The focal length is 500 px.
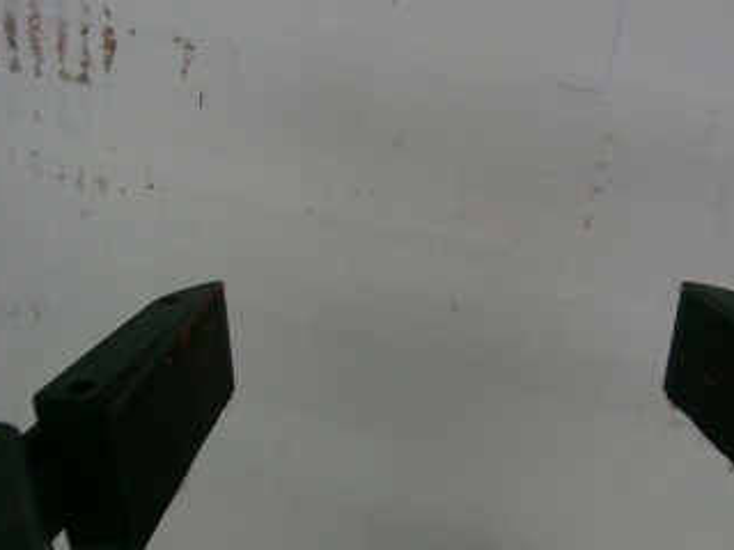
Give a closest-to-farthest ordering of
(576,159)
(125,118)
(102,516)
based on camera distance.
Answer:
(102,516) < (576,159) < (125,118)

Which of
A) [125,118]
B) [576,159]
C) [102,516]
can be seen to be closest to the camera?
[102,516]

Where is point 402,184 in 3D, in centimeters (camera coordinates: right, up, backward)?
(1.4, 3.5, -19.1)

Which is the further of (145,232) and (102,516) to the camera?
(145,232)

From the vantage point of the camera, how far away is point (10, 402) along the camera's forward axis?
25.5 cm

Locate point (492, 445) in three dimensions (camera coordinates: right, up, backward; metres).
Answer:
(0.051, -0.070, -0.202)

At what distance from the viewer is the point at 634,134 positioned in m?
0.169

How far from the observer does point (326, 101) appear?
0.192 m

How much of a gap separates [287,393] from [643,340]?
0.477 ft

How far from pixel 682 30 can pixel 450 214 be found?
9.9 cm

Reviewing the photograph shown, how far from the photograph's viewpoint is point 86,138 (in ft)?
0.717

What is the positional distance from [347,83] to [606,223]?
109mm

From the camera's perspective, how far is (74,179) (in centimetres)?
22.4

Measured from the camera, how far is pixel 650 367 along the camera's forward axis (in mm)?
181

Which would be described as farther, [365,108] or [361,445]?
[361,445]

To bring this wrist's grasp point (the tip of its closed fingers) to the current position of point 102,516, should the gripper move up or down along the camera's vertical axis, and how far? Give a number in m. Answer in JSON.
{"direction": "down", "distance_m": 0.024}

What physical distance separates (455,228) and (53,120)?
0.579ft

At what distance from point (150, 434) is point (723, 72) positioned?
0.196 m

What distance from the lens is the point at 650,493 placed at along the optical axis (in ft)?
0.623

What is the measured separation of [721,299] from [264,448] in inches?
7.70

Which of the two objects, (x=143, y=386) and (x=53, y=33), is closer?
(x=143, y=386)

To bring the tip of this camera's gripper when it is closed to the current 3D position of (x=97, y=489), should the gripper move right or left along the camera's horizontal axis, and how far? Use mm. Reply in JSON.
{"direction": "left", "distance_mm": 50}

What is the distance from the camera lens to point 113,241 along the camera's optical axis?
0.738ft

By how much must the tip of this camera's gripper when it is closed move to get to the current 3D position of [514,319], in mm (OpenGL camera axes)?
(41, -11, -78)

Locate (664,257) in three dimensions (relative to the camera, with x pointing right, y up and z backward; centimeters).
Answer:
(10.8, 0.6, -17.3)

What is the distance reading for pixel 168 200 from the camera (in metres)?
0.215

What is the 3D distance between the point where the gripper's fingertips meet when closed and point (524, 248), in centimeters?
8.6
